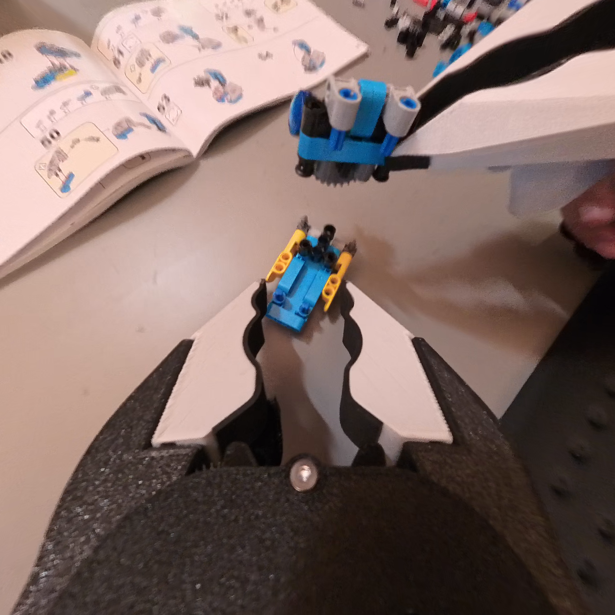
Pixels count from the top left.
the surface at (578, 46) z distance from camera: 8 cm
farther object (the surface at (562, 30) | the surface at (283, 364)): the surface at (283, 364)
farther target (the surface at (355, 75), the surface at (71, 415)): the surface at (355, 75)
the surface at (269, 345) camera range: 15 cm
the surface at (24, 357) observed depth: 14 cm
